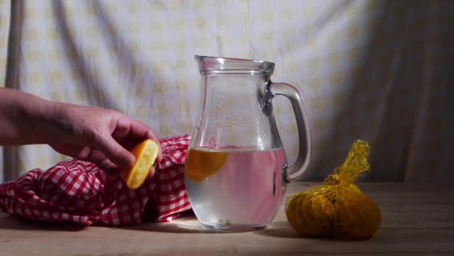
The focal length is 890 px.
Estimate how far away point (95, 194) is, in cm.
121.6
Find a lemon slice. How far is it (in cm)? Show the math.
Position in the image: (140, 164)
Edges: (128, 188), (152, 140)
Size in pixels = √((152 − 128)² + (188 − 140)²) = 54 px
True size ≈ 6.8 cm
Distance = focal length × true size ÷ size in pixels = 890 × 6.8 ÷ 54 = 112.1 cm
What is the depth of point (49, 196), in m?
1.207
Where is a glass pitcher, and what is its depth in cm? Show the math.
Position in the image: (241, 145)
Edges: (237, 230), (246, 60)
Size in pixels = √((246 − 237)² + (230 − 60)²) = 170 px
True size ≈ 21.4 cm
Distance = focal length × true size ÷ size in pixels = 890 × 21.4 ÷ 170 = 112.0 cm
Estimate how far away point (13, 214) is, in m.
1.211
